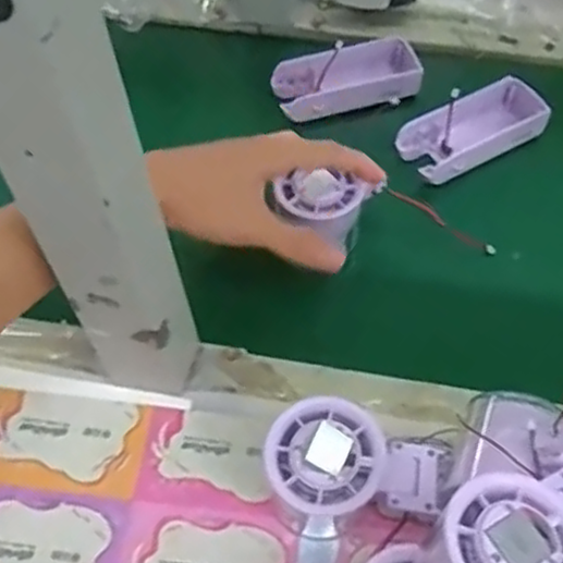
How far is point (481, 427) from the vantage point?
383mm

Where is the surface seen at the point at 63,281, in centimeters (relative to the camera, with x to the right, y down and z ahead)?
(-9.9, 0.0, 35.5)

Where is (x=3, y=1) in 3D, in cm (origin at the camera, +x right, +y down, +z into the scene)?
(-8.1, -8.1, 22.9)

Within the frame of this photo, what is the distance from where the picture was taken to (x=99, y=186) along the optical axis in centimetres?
29.3

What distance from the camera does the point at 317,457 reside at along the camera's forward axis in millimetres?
358

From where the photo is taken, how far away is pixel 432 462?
38.3cm

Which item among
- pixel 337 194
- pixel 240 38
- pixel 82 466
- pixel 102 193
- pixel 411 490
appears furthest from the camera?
pixel 240 38

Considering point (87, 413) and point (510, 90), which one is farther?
point (510, 90)

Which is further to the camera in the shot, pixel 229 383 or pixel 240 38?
pixel 240 38

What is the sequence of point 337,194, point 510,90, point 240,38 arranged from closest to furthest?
point 337,194
point 510,90
point 240,38

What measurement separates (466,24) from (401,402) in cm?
34.6

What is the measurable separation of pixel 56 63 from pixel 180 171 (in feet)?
0.579

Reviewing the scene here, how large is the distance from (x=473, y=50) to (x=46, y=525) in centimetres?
46.3

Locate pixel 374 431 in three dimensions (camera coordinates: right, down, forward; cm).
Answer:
(4.6, 7.4, 37.4)

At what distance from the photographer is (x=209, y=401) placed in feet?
1.439

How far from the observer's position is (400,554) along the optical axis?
33.9cm

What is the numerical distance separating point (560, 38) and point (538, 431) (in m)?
0.381

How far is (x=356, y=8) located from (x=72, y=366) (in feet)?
1.189

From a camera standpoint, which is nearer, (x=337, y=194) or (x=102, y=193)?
(x=102, y=193)

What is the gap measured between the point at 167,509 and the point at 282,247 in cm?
15.5

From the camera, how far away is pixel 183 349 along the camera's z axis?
17.94 inches

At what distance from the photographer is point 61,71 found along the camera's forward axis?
252 millimetres

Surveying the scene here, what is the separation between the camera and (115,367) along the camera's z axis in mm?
440
